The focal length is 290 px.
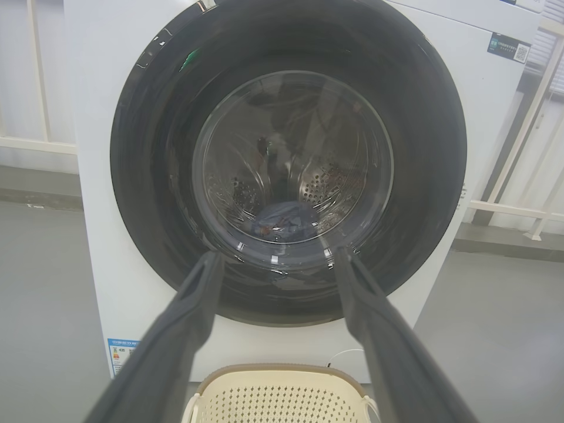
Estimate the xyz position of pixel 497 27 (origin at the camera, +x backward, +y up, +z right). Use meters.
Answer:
(-0.368, 0.244, 0.285)

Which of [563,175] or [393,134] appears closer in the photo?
[393,134]

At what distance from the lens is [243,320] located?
47.7 cm

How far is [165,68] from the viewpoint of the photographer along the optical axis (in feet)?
1.092

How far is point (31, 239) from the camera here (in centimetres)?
98.0

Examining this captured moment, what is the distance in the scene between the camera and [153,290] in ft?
1.563

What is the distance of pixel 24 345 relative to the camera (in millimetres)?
610

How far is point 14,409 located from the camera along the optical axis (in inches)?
19.09

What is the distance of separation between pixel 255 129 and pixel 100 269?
0.333 metres

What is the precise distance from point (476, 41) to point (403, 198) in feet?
0.748

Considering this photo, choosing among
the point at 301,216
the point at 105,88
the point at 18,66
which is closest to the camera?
the point at 105,88

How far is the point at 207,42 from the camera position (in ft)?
1.078

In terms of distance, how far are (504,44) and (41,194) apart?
147.1 cm

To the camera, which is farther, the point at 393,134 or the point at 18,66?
the point at 18,66

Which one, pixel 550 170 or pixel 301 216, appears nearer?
pixel 301 216

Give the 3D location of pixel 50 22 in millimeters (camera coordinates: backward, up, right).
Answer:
(-998, 668, -812)

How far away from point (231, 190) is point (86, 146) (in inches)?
7.96

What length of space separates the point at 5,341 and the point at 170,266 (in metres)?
0.531

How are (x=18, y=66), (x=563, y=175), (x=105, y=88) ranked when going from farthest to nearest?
(x=563, y=175)
(x=18, y=66)
(x=105, y=88)

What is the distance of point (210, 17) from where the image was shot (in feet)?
1.041

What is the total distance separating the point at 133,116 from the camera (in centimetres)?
34.4

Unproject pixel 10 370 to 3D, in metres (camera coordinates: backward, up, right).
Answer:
(-0.551, -0.326, -0.559)

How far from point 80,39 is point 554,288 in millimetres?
1820
